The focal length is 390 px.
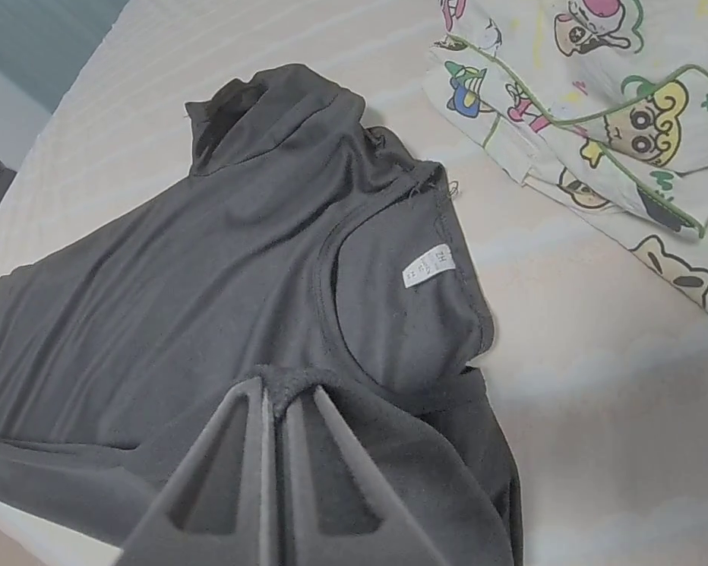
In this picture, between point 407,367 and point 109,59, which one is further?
point 109,59

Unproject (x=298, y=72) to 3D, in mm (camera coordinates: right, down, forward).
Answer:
(-46, -194, 330)

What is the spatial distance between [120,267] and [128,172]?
0.164 metres

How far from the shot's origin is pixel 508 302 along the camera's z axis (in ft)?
0.716

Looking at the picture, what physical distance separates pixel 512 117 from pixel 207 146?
10.68 inches

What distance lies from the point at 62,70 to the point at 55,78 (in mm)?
100

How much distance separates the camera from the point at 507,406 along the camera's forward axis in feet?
0.657

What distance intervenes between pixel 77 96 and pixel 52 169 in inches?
11.54

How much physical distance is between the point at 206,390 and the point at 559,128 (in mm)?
271

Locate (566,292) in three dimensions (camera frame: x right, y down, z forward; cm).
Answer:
(11.3, 0.9, 20.7)

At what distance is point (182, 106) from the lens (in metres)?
0.442

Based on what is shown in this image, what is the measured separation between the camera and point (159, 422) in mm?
264

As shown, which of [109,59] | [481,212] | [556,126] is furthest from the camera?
[109,59]

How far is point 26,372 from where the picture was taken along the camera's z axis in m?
0.338

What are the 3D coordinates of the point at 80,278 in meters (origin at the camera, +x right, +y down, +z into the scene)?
(-0.287, 0.009, 0.359)

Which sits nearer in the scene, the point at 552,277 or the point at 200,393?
the point at 552,277

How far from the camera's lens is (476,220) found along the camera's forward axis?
0.793ft

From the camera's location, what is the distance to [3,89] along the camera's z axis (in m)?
1.540

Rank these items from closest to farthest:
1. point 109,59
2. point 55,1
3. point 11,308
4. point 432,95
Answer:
1. point 432,95
2. point 11,308
3. point 109,59
4. point 55,1

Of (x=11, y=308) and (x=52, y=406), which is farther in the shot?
(x=11, y=308)

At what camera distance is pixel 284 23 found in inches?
16.68

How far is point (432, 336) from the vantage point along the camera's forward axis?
223 mm

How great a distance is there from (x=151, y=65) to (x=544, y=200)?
665 mm
